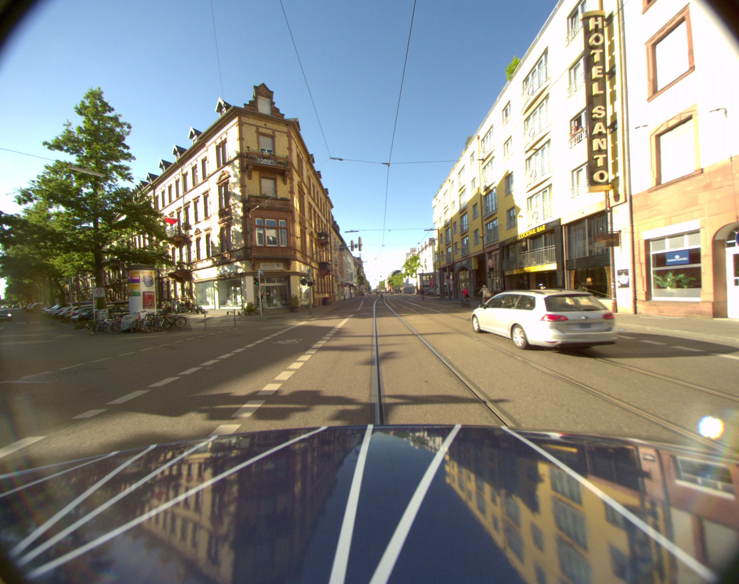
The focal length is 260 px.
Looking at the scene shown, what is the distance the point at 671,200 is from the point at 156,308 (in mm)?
28333

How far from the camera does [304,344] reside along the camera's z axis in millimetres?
8730

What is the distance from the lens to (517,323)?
630 centimetres

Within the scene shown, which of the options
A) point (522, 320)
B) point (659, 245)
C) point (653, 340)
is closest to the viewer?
point (653, 340)

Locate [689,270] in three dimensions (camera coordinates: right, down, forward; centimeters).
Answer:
(1338, -101, 1090)

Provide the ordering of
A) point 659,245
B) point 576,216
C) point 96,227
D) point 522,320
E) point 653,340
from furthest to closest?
1. point 96,227
2. point 576,216
3. point 659,245
4. point 522,320
5. point 653,340

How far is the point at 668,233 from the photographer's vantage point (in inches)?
386

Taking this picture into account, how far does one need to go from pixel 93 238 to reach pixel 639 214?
34003 millimetres

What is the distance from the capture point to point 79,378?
608 cm

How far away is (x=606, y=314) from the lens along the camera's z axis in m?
4.54

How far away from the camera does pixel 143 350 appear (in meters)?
9.39

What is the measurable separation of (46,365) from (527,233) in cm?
2406

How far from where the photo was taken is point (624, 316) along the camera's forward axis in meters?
4.39

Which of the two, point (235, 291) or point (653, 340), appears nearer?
point (653, 340)

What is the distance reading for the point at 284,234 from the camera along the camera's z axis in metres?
22.0

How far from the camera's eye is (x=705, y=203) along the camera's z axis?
8671 mm

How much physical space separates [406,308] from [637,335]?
736 inches

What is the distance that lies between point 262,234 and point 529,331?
21.2 meters

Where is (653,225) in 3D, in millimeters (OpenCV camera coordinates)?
(11233, -2747, 10304)

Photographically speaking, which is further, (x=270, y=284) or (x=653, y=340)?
(x=270, y=284)

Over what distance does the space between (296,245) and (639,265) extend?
21.4 metres

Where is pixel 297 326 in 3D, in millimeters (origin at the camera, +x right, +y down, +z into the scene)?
(-4021, 1716, 14129)

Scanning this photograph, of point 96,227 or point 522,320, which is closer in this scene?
point 522,320
